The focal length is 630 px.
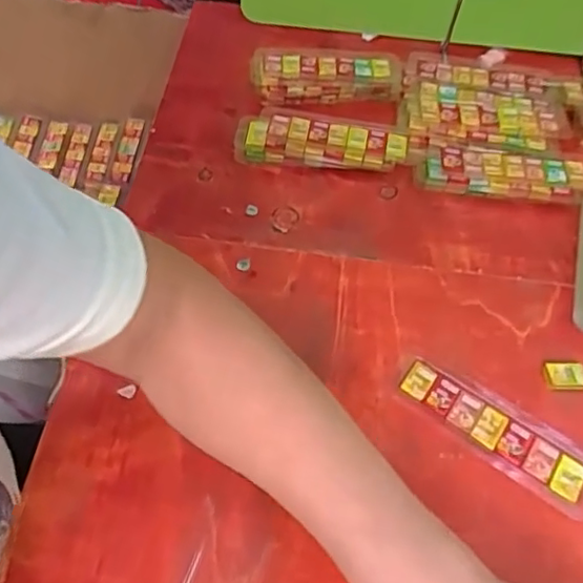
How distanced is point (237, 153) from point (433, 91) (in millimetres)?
203

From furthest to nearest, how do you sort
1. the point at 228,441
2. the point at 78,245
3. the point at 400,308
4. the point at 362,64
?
the point at 362,64 > the point at 400,308 > the point at 228,441 > the point at 78,245

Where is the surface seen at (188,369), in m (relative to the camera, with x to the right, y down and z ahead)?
(-0.051, 0.038, 0.312)

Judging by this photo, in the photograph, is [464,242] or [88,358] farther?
[464,242]

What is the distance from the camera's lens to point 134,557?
36.6 centimetres

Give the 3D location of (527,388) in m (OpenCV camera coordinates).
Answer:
(0.161, 0.065, 0.456)

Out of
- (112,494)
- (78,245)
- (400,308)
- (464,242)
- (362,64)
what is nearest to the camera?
(78,245)

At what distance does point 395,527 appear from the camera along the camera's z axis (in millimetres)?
309

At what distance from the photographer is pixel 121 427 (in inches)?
15.97

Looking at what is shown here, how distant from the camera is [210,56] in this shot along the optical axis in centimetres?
62.8

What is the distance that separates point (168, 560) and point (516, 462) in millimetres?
217

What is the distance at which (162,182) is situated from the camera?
1.781ft

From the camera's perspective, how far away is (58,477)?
15.12 inches

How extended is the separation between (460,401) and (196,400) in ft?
0.646

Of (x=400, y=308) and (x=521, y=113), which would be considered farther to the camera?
(x=521, y=113)

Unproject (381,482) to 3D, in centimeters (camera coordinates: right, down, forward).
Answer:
(4.3, 9.2, 32.0)

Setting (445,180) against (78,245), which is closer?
(78,245)

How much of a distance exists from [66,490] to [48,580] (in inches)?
1.90

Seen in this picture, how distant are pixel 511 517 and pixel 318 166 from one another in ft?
1.007

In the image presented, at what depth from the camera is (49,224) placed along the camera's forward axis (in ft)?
0.877

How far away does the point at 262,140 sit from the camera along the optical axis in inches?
21.55

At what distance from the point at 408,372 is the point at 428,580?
0.532 ft

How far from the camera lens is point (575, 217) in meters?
0.546
